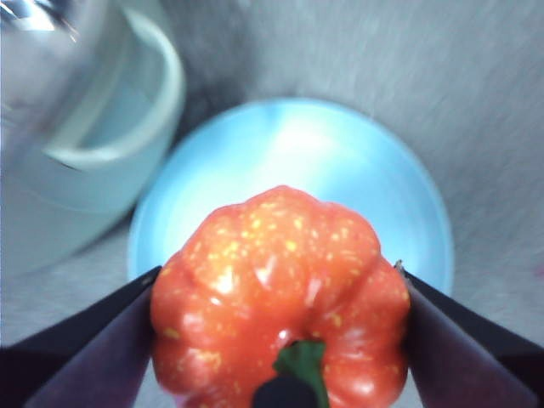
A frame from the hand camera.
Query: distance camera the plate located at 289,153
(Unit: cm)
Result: 27.8 centimeters.
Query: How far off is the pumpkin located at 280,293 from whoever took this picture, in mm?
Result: 91 millimeters.
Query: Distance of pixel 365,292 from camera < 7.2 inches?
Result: Yes.
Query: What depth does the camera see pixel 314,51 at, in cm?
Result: 29.7 centimeters.
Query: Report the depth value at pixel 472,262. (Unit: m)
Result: 0.267 meters.
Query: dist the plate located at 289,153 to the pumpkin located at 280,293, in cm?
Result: 19.6 centimeters.
